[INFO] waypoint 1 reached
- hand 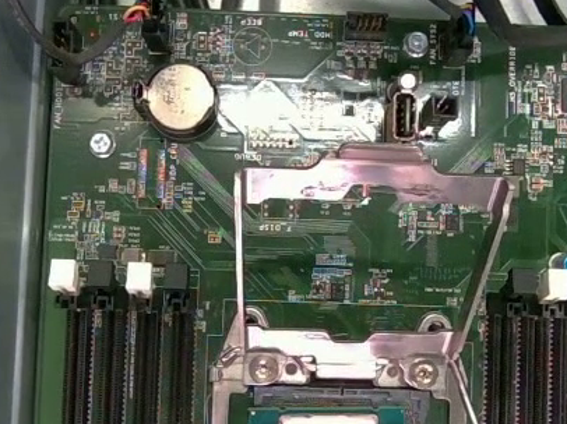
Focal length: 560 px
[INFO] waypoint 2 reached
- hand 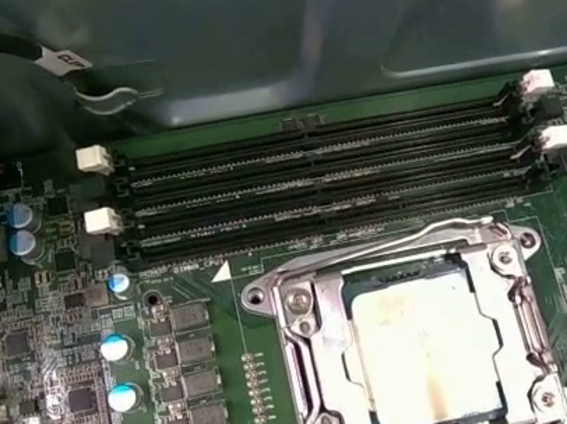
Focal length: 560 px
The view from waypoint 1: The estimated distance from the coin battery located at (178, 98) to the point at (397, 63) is 68 mm.
